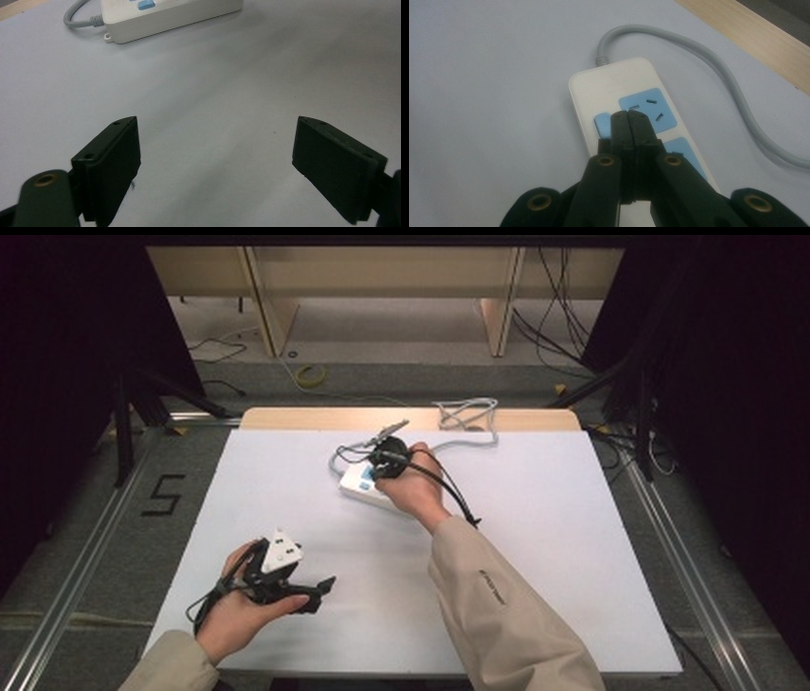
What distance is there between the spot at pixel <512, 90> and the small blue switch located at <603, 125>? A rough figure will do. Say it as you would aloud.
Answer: four inches
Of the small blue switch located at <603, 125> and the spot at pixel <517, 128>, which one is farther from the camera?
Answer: the spot at pixel <517, 128>
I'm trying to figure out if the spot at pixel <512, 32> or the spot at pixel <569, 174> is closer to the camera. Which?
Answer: the spot at pixel <569, 174>
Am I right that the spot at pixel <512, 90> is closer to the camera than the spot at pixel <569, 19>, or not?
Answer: yes
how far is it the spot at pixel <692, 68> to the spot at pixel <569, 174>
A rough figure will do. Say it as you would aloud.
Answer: six inches
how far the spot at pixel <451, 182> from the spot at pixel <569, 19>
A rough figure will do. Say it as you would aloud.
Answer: seven inches
